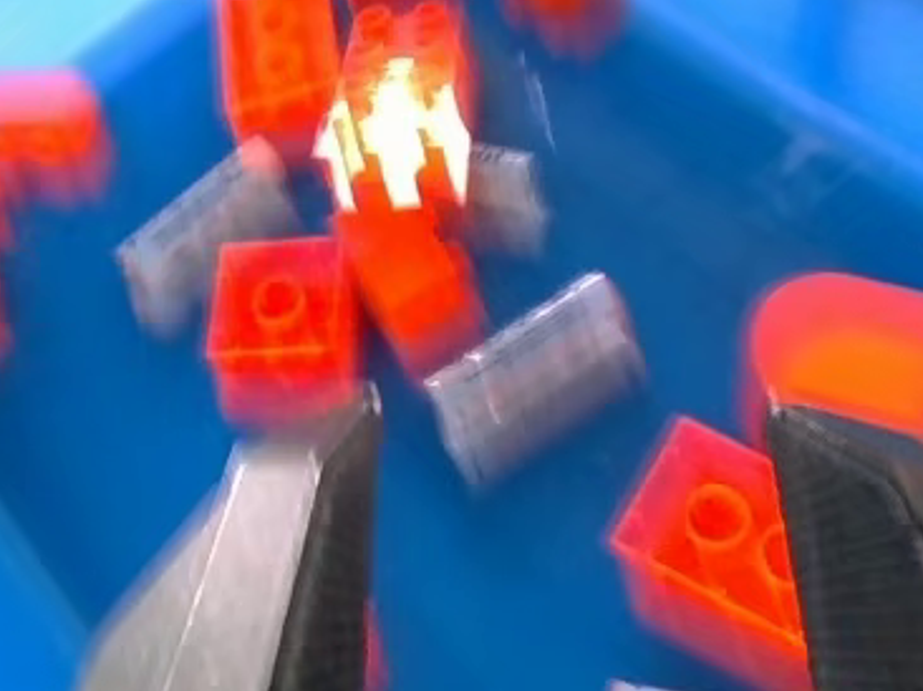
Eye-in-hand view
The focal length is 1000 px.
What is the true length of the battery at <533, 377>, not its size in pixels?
Around 45mm long.
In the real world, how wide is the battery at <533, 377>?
roughly 23mm
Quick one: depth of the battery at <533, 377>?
197mm or so.
